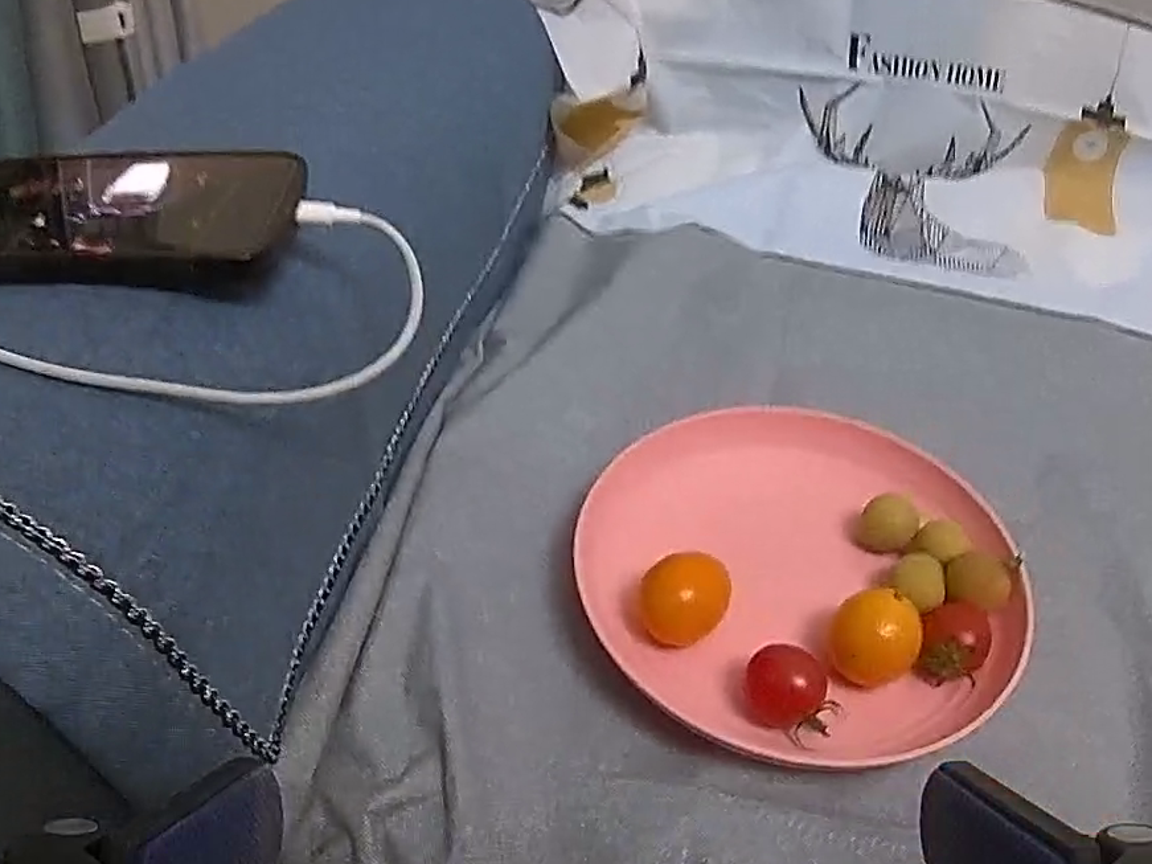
Prompt: A crop window is centered on the black phone at x=167, y=217. To re-center it on the red tomato at x=783, y=683, which way should it slide, right or left?
Response: right

Prompt: Two claims: the black phone at x=167, y=217 is to the left of the red tomato at x=783, y=683, or the black phone at x=167, y=217 is to the right of the red tomato at x=783, y=683, from the camera's view. Which direction appears in the true claim: left or right?
Response: left

